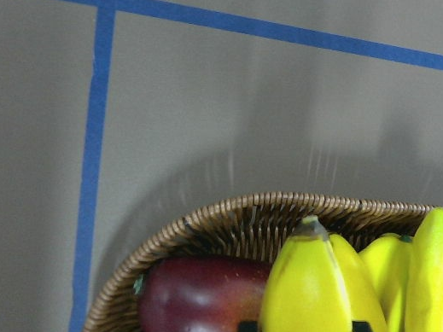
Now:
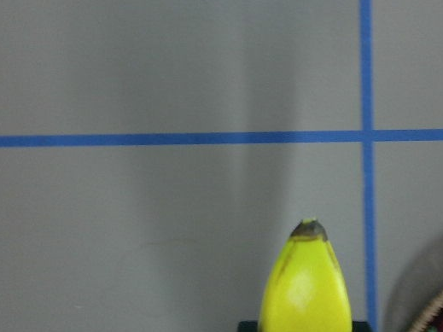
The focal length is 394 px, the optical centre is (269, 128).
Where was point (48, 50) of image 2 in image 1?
out of view
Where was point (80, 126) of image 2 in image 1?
out of view
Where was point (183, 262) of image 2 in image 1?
out of view
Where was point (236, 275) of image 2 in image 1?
out of view
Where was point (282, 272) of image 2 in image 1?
moved
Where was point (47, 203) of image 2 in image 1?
out of view
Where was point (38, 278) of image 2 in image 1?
out of view
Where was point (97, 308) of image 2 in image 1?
out of view
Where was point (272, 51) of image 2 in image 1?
out of view
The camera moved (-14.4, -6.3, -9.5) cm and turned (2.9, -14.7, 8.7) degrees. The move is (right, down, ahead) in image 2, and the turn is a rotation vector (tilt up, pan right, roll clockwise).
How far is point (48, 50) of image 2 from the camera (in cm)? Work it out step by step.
In image 1: out of view, so can't triangulate
Depth ~ 34.0 cm
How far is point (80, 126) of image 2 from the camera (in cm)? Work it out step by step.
In image 1: out of view, so can't triangulate
Depth ~ 34.7 cm
